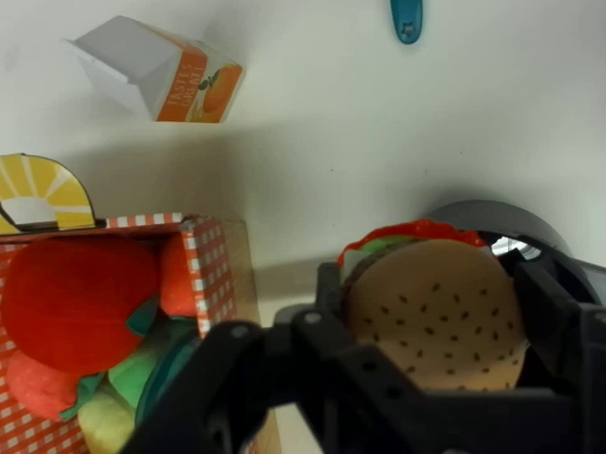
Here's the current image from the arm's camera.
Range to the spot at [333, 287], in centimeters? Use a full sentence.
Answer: The distance from the camera to the spot at [333, 287] is 14.2 cm.
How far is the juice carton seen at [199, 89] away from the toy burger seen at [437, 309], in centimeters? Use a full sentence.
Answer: The actual distance between the juice carton seen at [199, 89] and the toy burger seen at [437, 309] is close to 19.0 cm.
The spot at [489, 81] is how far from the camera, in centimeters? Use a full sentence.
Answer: In camera coordinates, the spot at [489, 81] has a depth of 26.3 cm.
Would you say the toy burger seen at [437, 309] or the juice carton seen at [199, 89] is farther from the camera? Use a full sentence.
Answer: When the toy burger seen at [437, 309] and the juice carton seen at [199, 89] are compared by camera distance, the farther is the juice carton.
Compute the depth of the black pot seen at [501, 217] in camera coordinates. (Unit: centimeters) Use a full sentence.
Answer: In this image, the depth of the black pot seen at [501, 217] is roughly 23.5 cm.
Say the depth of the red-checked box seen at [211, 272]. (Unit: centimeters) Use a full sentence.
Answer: Seen from the camera, the red-checked box seen at [211, 272] lies at a depth of 24.8 cm.
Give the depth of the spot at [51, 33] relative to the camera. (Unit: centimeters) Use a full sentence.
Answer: The camera is separated from the spot at [51, 33] by 35.1 cm.
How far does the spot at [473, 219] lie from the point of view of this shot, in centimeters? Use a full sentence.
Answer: The distance from the camera to the spot at [473, 219] is 23.4 cm.
